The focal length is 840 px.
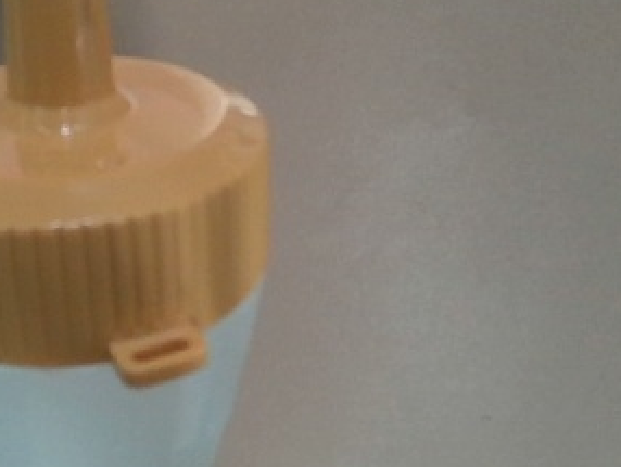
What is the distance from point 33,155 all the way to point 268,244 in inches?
9.53

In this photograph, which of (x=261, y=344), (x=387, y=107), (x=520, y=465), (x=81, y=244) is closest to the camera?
(x=81, y=244)

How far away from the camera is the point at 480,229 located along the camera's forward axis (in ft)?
1.098

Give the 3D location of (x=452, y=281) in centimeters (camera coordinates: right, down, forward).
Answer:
(5.5, 1.9, 35.0)

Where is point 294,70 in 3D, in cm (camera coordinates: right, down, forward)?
(-0.6, -5.4, 28.3)

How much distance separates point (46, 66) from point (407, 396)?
12.75 inches

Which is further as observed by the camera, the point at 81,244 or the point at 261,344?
the point at 261,344

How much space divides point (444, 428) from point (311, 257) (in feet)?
0.415

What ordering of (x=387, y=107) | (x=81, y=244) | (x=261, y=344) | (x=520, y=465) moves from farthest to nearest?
1. (x=520, y=465)
2. (x=261, y=344)
3. (x=387, y=107)
4. (x=81, y=244)

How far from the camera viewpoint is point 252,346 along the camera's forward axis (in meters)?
0.366

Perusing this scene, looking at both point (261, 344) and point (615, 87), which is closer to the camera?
point (615, 87)

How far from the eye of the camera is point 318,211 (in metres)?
0.322

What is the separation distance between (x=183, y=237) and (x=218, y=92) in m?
0.203

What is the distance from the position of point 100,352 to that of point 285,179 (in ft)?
0.735

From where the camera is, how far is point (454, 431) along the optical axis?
1.352 ft

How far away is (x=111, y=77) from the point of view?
0.098 metres

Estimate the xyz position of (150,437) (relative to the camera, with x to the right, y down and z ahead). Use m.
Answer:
(-0.019, 0.025, 0.100)

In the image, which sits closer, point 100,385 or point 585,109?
point 100,385

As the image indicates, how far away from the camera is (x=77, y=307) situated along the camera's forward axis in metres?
0.086

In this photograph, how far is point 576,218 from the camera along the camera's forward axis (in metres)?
0.335

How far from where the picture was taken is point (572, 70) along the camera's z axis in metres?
0.294

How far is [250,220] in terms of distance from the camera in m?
0.302

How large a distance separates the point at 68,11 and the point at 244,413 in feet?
1.055
